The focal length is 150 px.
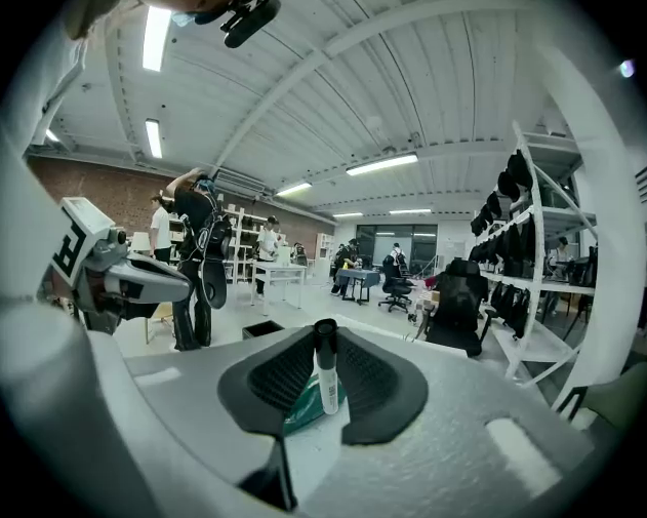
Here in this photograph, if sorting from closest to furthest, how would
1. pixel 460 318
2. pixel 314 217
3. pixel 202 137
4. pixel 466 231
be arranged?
pixel 460 318, pixel 202 137, pixel 466 231, pixel 314 217

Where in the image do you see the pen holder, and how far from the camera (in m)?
(263, 329), 0.366 m

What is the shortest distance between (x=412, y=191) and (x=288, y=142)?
3.066 m

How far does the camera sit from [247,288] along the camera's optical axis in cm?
346.5

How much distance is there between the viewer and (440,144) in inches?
63.69

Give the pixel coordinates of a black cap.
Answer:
(325,344)

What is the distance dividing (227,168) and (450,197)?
17.816ft

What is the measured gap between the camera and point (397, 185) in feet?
10.587

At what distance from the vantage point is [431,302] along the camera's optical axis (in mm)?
1490

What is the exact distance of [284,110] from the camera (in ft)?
4.906

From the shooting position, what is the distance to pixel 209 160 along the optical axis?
263.8 centimetres

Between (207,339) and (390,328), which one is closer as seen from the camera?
(207,339)

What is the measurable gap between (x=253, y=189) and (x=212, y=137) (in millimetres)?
1752

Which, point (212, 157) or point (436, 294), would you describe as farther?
point (212, 157)

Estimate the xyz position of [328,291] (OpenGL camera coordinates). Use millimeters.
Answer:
(136, -879, -4097)

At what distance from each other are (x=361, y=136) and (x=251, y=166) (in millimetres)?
2480

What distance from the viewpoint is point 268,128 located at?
6.077ft

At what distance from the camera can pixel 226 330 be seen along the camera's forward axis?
5.340 feet

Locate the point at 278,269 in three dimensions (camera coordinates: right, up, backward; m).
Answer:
(-0.681, -0.157, -2.289)
